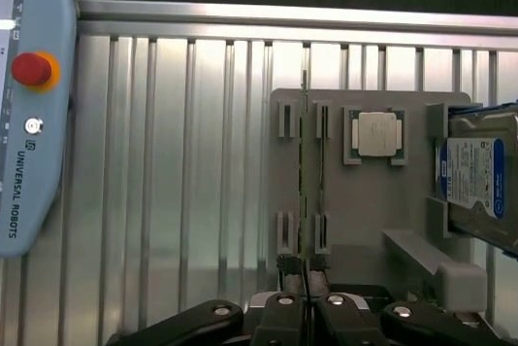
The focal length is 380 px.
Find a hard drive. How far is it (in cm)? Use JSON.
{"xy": [502, 155], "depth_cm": 27.6}
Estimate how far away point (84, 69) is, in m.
0.39
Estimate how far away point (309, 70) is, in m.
0.40
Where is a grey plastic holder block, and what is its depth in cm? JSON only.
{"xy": [457, 282], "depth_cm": 25.0}
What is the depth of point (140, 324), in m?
0.38
